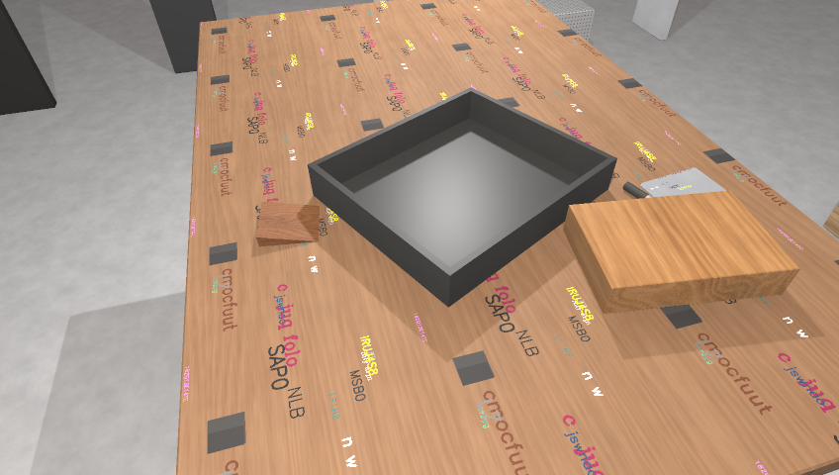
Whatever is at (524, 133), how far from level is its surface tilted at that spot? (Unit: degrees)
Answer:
90°
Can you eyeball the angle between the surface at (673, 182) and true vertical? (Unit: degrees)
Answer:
90°
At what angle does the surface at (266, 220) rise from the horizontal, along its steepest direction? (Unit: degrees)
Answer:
12°
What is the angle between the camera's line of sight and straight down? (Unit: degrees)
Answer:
47°
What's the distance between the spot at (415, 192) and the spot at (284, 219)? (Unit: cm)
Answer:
15 centimetres
